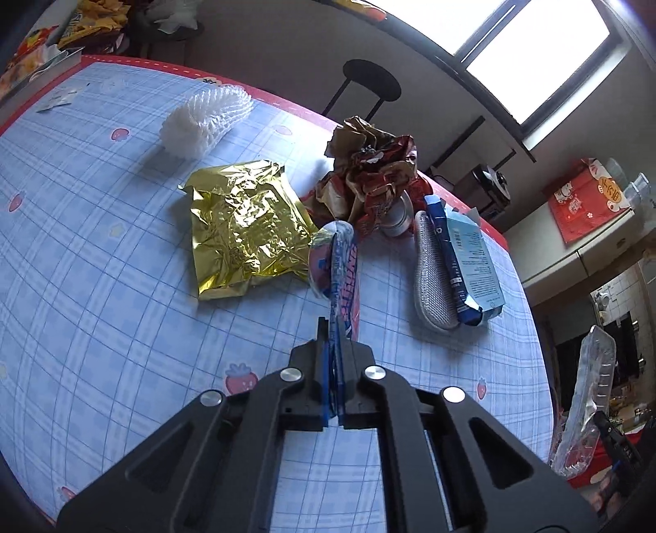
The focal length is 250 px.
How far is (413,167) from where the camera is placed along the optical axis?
211mm

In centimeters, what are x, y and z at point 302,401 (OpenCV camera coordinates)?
(-0.7, 4.0, 6.5)

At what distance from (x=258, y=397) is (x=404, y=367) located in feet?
0.653

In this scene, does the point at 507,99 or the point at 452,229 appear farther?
the point at 507,99

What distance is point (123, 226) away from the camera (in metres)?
0.161

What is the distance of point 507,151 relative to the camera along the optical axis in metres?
1.092

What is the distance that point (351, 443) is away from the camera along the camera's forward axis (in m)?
0.168

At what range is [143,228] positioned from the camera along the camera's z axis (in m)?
0.171

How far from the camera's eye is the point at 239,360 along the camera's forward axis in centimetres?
16.5

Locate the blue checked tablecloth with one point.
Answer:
(102, 267)

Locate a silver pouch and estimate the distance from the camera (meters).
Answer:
(432,279), 0.268 meters

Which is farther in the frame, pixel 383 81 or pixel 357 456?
pixel 383 81

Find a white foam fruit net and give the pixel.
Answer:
[204, 119]

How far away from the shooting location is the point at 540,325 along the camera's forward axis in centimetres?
213.2

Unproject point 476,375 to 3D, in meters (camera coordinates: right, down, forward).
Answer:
(0.192, 0.146, 0.264)

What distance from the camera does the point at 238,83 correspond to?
13.11 inches

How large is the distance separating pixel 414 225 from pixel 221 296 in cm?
22.5

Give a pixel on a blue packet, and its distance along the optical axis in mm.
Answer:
[471, 258], 306 mm

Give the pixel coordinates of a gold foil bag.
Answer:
(245, 229)

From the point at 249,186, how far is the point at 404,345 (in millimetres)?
211

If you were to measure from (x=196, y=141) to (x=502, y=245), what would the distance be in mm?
611
